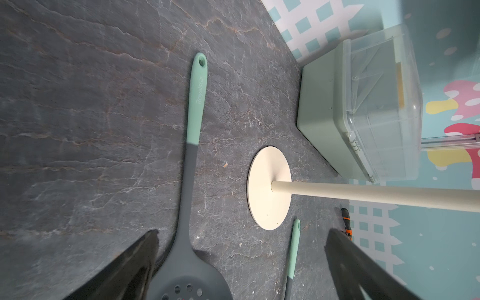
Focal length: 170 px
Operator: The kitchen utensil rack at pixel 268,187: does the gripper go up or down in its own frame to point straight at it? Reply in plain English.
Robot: To aim directly at the kitchen utensil rack at pixel 268,187, the end effector must shift, in its own frame, down.
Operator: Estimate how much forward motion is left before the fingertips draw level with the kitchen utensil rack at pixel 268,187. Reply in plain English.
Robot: In the pointing direction, the distance still to close between the jaws and the kitchen utensil rack at pixel 268,187 is 17.6 centimetres.
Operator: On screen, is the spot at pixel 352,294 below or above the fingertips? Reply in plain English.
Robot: In the image, the spot at pixel 352,294 is below the fingertips.
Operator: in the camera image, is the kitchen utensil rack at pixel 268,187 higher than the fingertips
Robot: Yes.
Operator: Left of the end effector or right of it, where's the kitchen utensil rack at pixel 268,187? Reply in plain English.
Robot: With respect to the fingers, the kitchen utensil rack at pixel 268,187 is located on the right.
